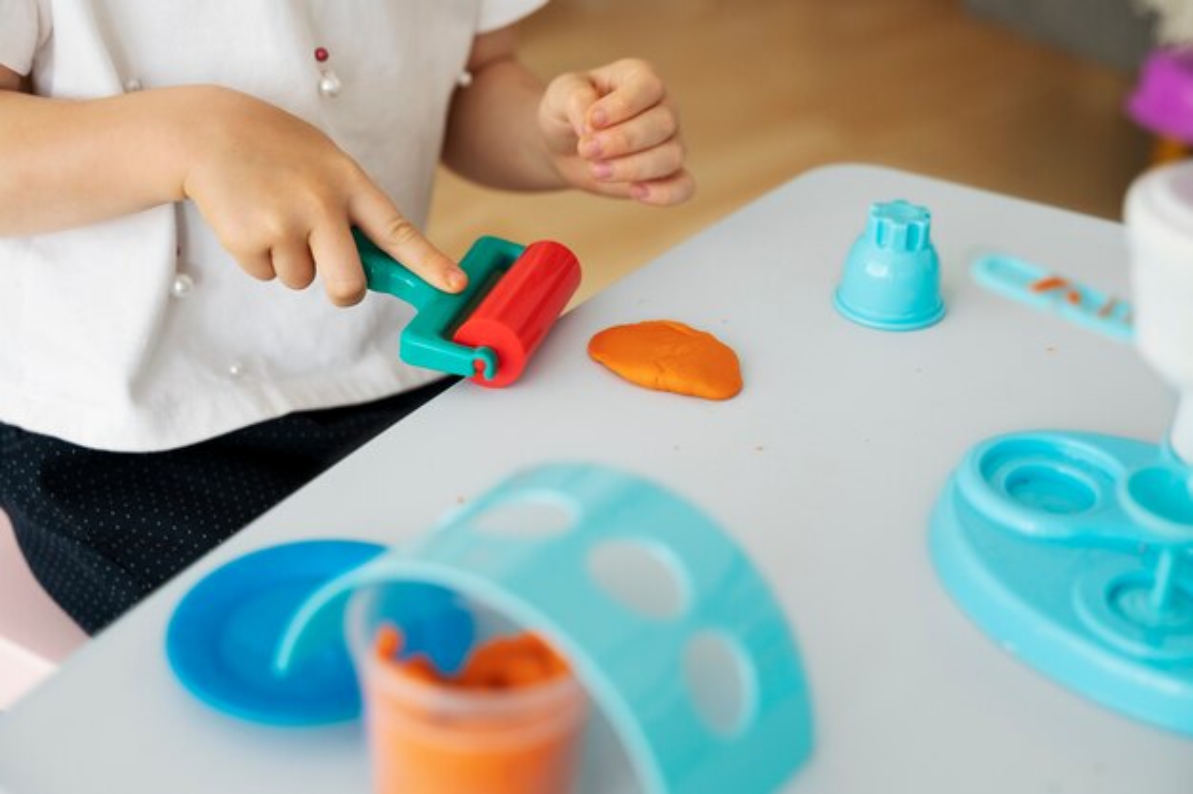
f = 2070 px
The estimated depth of the flattened orange dough seen at (669, 358) from the camera is 0.706 metres.
In camera coordinates, the teal cup mold seen at (892, 271) has a depth of 0.733 metres.
The distance between the camera and the spot at pixel (1014, 566) comes out to 0.609 metres.
Of the plastic toy seen at (265, 610) and the red plastic piece seen at (521, 309), the more remote from the camera is the red plastic piece.
The distance from the camera to the spot at pixel (141, 155) is 0.726 metres.
Measured from the camera, the spot at pixel (894, 553) is 0.632 metres away.
The depth of the spot at pixel (286, 598) is 0.602 metres.
